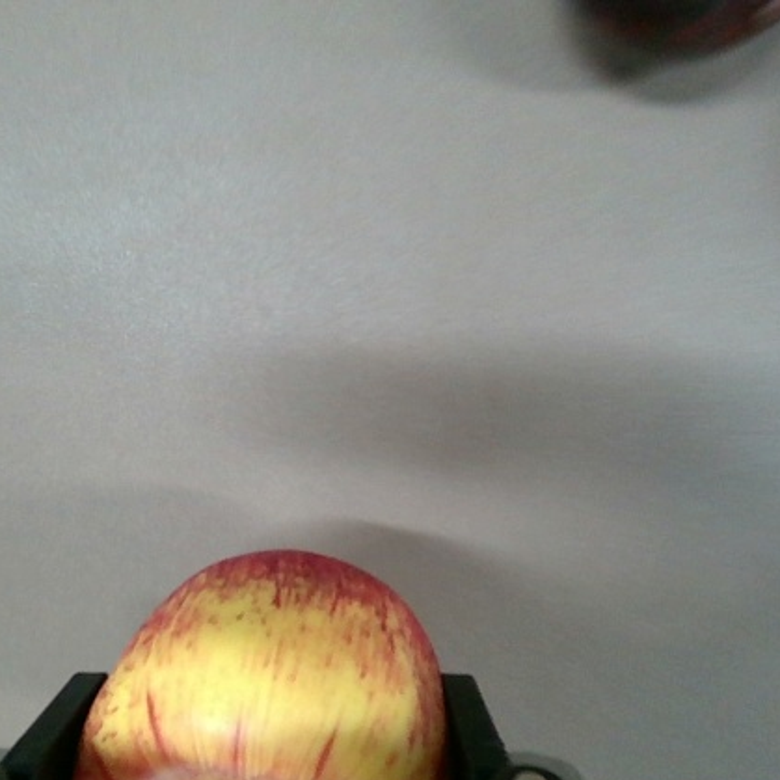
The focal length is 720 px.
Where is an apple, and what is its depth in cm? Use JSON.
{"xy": [263, 745], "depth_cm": 10.8}
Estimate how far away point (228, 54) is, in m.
0.191
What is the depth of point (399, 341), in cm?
19.8
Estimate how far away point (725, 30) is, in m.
0.144
